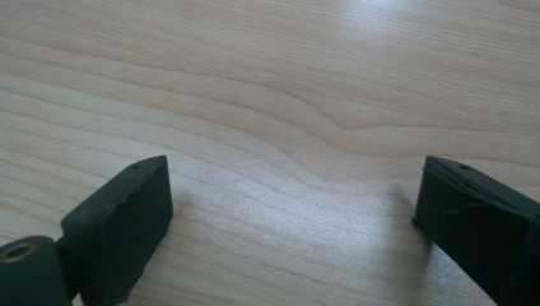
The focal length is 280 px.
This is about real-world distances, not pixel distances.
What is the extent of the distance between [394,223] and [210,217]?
65 millimetres

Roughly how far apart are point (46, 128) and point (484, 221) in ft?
0.510

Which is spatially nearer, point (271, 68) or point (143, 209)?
point (143, 209)

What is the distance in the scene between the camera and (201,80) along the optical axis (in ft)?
0.417

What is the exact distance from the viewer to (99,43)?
0.456 feet

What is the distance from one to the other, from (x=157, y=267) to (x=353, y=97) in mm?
102

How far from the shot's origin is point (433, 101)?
121mm

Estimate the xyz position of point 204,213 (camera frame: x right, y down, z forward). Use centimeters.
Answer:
(-2.3, 2.1, 9.9)

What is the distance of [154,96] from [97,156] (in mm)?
35

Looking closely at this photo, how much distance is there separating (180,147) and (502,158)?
128 millimetres

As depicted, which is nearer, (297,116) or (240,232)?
(240,232)

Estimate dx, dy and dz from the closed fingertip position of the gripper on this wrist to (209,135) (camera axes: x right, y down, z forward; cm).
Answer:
(-3.3, -1.6, 0.1)

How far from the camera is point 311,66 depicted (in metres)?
0.131

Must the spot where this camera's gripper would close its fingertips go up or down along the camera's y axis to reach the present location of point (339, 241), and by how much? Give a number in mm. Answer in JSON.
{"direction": "down", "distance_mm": 22}

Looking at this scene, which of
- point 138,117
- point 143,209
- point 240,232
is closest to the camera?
point 143,209

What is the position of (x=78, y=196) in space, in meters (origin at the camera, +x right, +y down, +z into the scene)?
(-0.071, 0.016, 0.102)

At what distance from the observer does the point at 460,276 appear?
8.9 centimetres

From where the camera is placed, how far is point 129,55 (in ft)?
0.443

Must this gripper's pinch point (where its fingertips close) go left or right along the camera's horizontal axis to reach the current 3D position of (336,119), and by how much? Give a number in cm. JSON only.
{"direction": "right", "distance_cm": 2.0}

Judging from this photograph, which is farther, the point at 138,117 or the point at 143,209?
the point at 138,117

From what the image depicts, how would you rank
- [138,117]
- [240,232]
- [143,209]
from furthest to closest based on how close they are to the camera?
1. [138,117]
2. [240,232]
3. [143,209]

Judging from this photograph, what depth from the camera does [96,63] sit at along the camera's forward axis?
133 mm

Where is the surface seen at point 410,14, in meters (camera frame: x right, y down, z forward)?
(0.077, -0.075, 0.148)

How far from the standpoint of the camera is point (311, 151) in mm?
110

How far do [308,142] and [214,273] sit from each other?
0.195 feet

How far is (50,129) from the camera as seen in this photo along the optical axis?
0.379 ft

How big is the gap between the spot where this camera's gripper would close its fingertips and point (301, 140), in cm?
1.4
